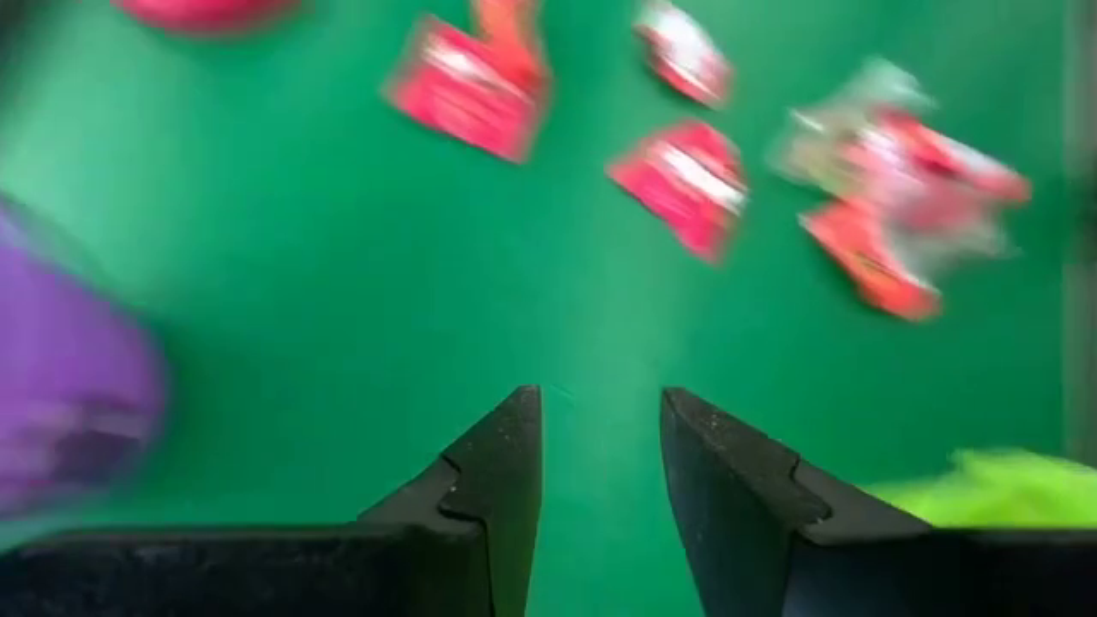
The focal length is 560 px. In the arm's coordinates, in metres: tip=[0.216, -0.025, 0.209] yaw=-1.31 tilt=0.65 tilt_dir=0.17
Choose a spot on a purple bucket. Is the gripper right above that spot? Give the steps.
Purple bucket: pixel (81, 386)
Spot straight below the gripper: (546, 458)
Error right in the image ≈ -0.193 m
Error up in the image ≈ 0.024 m
Image right, in the arm's axes = (cos(yaw), sin(yaw)) = (cos(-1.31), sin(-1.31)) = (0.258, -0.966)
Image up, in the arm's axes = (-sin(yaw), cos(yaw)) = (0.966, 0.258)
Move = error right * image right + error up * image up = -0.193 * (0.258, -0.966) + 0.024 * (0.966, 0.258) = (-0.027, 0.193) m
New position = tip + move = (0.216, -0.025) + (-0.027, 0.193) = (0.189, 0.168) m
Length of the move = sqrt((-0.027)^2 + 0.193^2) = 0.195 m
Lined up (within 0.02 m)? 0.195 >= 0.02, so no
